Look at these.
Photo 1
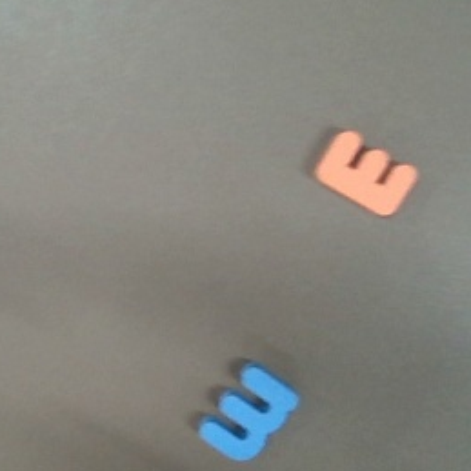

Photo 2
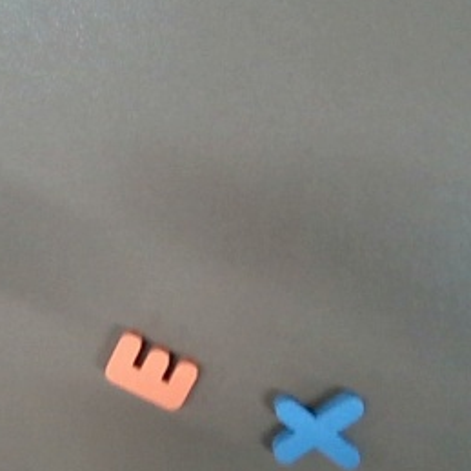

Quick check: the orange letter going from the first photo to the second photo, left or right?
left

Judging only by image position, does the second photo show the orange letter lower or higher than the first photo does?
lower

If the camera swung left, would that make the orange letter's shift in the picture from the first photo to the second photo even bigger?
no

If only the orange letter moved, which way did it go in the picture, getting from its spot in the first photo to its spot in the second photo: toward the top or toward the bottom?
toward the bottom

